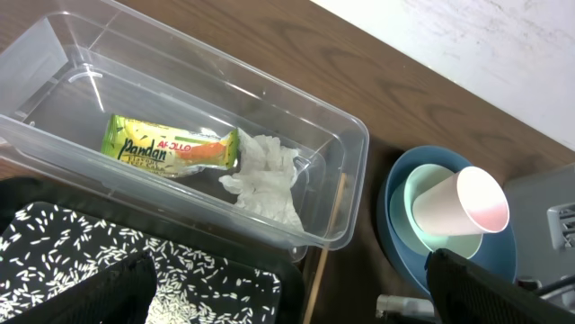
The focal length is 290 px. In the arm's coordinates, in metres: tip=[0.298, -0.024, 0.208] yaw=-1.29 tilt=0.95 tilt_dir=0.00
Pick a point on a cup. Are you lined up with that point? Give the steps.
Cup: at (462, 208)
Spot straight below the gripper: (205, 286)
Gap right in the image ≈ 0.242 m
Gap up in the image ≈ 0.078 m
Image right, in the arm's axes = (cos(yaw), sin(yaw)) = (cos(-1.29), sin(-1.29)) = (0.277, -0.961)
Image up, in the arm's axes = (-sin(yaw), cos(yaw)) = (0.961, 0.277)
Move = gap right · image right + gap up · image up = 0.242 · (0.277, -0.961) + 0.078 · (0.961, 0.277) = (0.142, -0.211) m
New position = tip + move = (0.298, -0.024) + (0.142, -0.211) = (0.440, -0.235) m
Distance to move = √(0.142² + (-0.211)²) = 0.254 m
Lined up (within 0.02 m)? 0.254 ≥ 0.02, so no
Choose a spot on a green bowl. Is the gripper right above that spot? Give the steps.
Green bowl: at (428, 175)
Spot straight below the gripper: (205, 286)
Gap right in the image ≈ 0.251 m
Gap up in the image ≈ 0.135 m
Image right, in the arm's axes = (cos(yaw), sin(yaw)) = (cos(-1.29), sin(-1.29)) = (0.277, -0.961)
Image up, in the arm's axes = (-sin(yaw), cos(yaw)) = (0.961, 0.277)
Move = gap right · image right + gap up · image up = 0.251 · (0.277, -0.961) + 0.135 · (0.961, 0.277) = (0.199, -0.204) m
New position = tip + move = (0.298, -0.024) + (0.199, -0.204) = (0.497, -0.228) m
Distance to move = √(0.199² + (-0.204)²) = 0.285 m
Lined up (within 0.02 m)? 0.285 ≥ 0.02, so no
